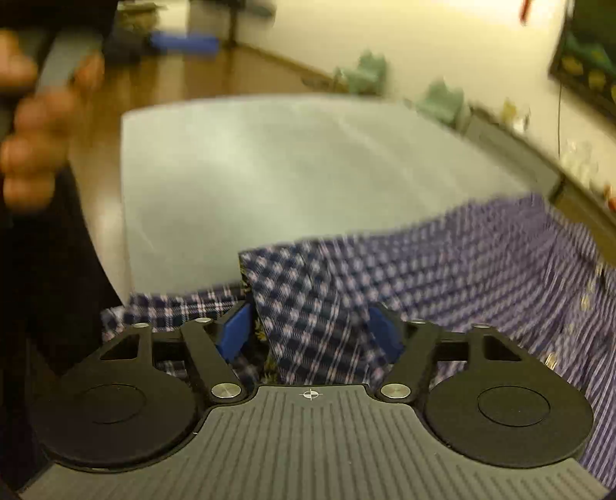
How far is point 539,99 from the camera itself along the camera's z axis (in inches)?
44.86

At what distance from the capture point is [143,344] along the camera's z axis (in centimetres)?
6.9

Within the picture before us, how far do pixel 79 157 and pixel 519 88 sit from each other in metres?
2.594

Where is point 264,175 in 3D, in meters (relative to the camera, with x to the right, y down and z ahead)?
(-0.049, -0.070, 0.276)

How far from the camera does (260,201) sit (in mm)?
246

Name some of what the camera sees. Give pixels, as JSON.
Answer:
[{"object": "shirt", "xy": [462, 269]}, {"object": "dark sleeve", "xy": [49, 289]}]

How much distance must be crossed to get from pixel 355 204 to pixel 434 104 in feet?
6.140

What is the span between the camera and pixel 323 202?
10.36 inches

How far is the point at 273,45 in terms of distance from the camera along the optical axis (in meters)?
3.178

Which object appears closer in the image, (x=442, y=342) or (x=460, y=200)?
(x=442, y=342)

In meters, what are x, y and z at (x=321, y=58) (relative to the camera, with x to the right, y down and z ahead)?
(0.070, -1.972, 2.561)

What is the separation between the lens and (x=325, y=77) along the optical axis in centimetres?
259.1

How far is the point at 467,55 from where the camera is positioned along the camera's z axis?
142.0cm

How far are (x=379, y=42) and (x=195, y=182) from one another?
2.481m

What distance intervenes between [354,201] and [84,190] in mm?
1358

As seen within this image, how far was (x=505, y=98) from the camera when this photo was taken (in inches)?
52.27

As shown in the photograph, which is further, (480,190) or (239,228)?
(480,190)

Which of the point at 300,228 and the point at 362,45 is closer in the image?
the point at 300,228
